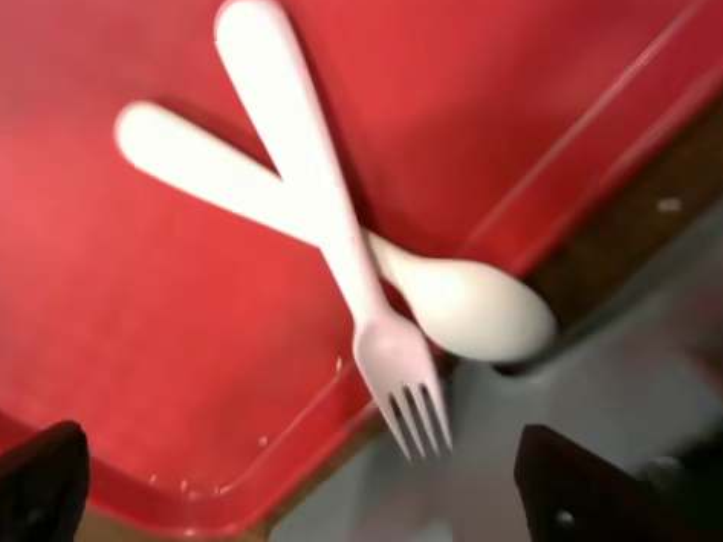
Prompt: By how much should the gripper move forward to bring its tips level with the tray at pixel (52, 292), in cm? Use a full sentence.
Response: In the gripper's forward direction, the gap from the tips to the tray at pixel (52, 292) measures 10 cm.

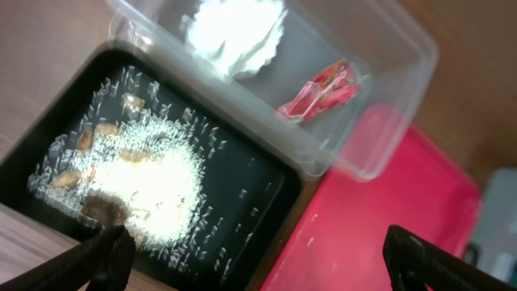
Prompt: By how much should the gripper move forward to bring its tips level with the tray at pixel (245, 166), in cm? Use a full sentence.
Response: In the gripper's forward direction, the gap from the tips to the tray at pixel (245, 166) measures 22 cm.

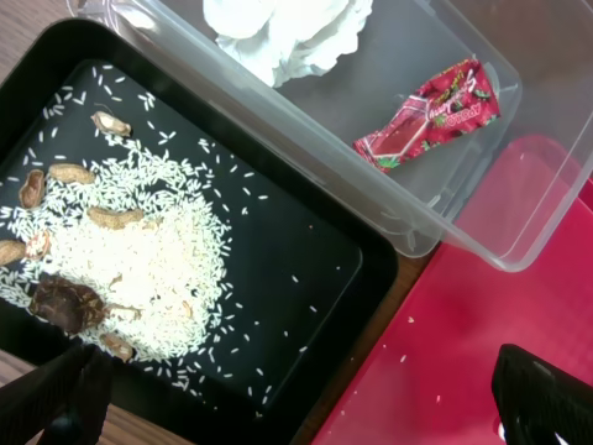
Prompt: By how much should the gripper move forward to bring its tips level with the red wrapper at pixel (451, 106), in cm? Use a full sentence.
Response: In the gripper's forward direction, the gap from the tips to the red wrapper at pixel (451, 106) measures 26 cm.

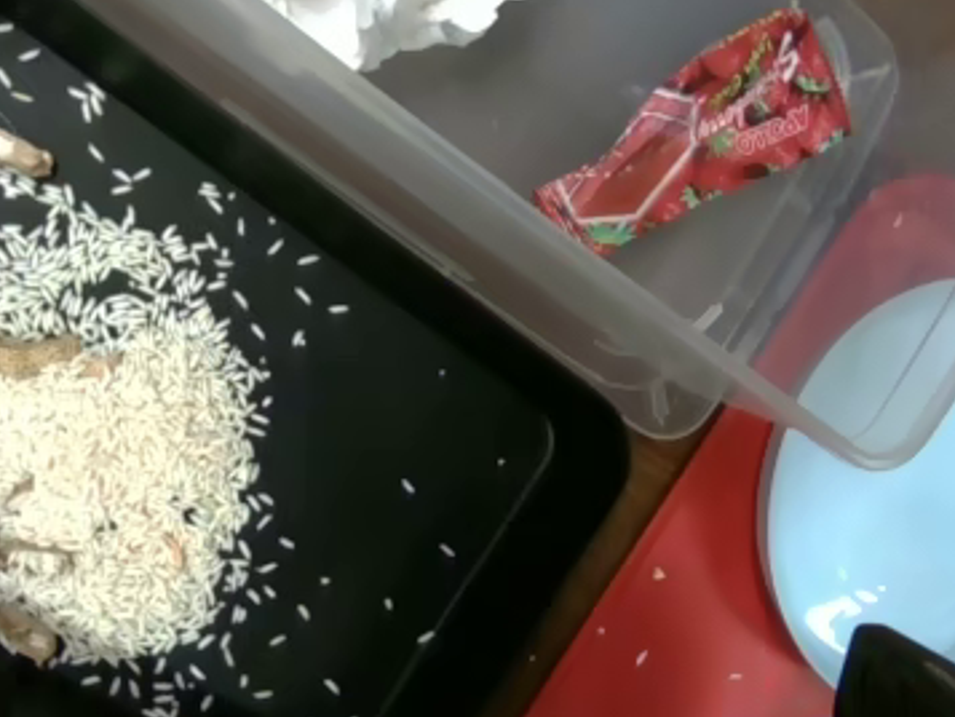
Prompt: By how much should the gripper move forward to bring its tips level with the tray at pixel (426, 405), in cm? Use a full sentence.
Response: In the gripper's forward direction, the gap from the tips to the tray at pixel (426, 405) measures 20 cm.

